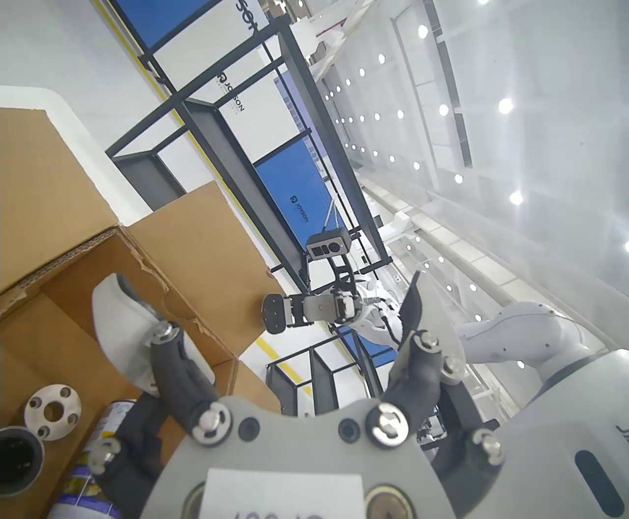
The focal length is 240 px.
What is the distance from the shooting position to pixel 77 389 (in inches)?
10.48

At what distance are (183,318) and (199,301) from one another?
33 mm

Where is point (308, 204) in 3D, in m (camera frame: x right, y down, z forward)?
(0.106, -0.776, 3.071)

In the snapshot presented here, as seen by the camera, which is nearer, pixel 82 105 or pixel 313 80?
pixel 313 80

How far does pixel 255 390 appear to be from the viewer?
1.129 ft

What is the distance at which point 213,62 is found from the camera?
2264 mm

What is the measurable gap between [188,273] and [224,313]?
0.263ft

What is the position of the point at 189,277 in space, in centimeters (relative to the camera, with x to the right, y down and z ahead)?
(-15.4, 2.0, 32.4)

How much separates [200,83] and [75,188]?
22.20 inches

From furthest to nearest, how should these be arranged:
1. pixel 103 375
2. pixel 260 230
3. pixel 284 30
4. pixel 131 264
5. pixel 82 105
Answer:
pixel 82 105 > pixel 260 230 > pixel 284 30 > pixel 103 375 > pixel 131 264

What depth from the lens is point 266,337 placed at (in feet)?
6.654

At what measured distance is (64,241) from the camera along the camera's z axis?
0.602 feet

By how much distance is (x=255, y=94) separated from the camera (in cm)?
244.7

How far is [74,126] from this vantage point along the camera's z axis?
0.431 metres

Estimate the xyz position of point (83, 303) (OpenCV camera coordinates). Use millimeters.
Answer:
(-270, 49, 279)

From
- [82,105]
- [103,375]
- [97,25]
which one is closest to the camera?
[103,375]

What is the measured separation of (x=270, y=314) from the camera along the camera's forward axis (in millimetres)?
337

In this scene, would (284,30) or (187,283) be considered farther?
(284,30)

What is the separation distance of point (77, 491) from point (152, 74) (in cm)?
334.0

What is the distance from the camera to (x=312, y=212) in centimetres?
312.7

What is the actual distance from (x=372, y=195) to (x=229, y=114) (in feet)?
18.012

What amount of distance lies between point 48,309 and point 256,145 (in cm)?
282.0

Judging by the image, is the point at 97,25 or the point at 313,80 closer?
the point at 313,80
